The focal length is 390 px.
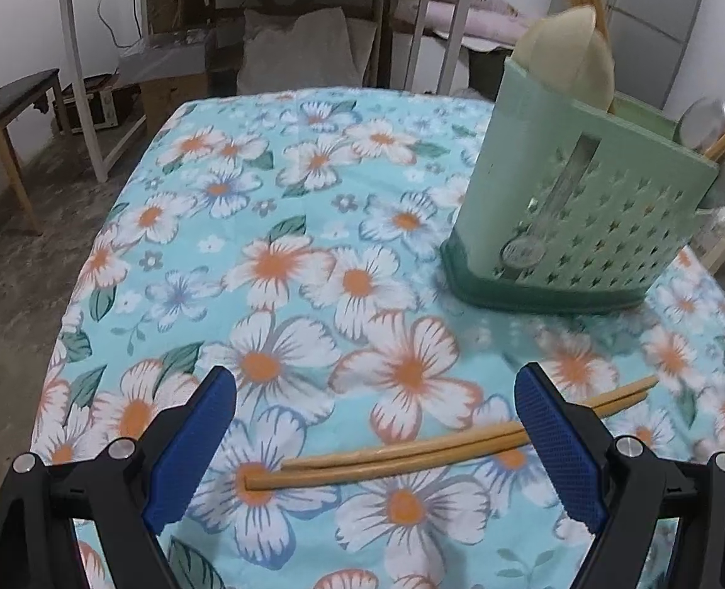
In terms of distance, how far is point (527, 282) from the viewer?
227 millimetres

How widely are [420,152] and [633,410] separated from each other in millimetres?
268

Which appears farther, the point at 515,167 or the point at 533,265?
the point at 533,265

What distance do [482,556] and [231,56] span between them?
1.43 m

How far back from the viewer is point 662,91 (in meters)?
1.46

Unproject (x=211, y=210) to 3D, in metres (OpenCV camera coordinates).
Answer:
(-0.112, -0.061, 0.266)

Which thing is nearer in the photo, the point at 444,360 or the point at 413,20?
the point at 444,360

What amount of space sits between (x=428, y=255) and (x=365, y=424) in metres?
0.13

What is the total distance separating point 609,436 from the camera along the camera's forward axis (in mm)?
73

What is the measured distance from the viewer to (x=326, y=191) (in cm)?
28.1

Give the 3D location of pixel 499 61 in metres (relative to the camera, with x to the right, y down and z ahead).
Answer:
(0.702, -1.196, 1.643)

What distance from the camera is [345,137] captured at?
32.4 centimetres

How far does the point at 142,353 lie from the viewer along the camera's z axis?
182 mm

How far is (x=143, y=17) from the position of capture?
1.06m

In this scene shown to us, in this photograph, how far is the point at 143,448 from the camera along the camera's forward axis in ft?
0.24

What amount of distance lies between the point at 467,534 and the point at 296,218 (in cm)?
22.1

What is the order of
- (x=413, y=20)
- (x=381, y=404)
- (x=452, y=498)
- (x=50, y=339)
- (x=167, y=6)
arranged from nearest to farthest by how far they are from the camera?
(x=452, y=498)
(x=381, y=404)
(x=50, y=339)
(x=167, y=6)
(x=413, y=20)

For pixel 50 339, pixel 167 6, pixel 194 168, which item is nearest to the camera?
pixel 194 168

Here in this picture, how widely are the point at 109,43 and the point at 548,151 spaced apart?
6.841 feet

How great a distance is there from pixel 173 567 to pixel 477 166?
26.3cm

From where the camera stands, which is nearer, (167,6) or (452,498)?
(452,498)

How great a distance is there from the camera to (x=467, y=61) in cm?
153.7

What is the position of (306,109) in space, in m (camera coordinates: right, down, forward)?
(-0.058, -0.187, 0.359)
